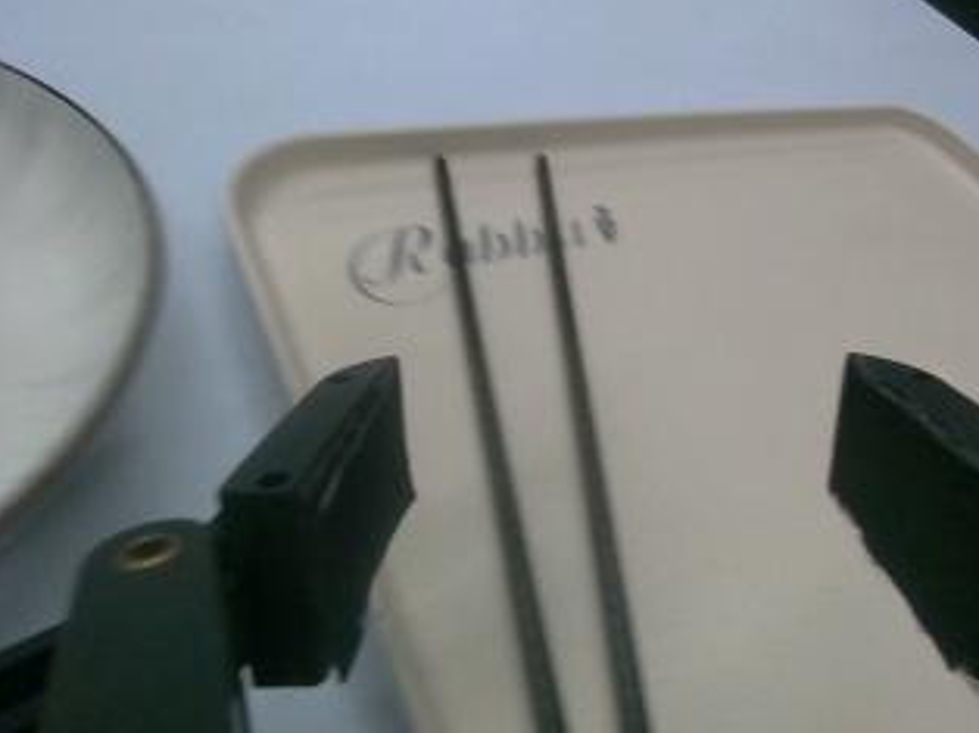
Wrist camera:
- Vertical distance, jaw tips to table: 6.5 cm.
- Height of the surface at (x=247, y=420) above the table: 0.0 cm.
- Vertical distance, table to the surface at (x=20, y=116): 2.5 cm.
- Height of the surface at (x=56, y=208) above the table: 1.7 cm.
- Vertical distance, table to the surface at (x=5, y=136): 2.1 cm.
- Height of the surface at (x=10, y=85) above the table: 2.8 cm.
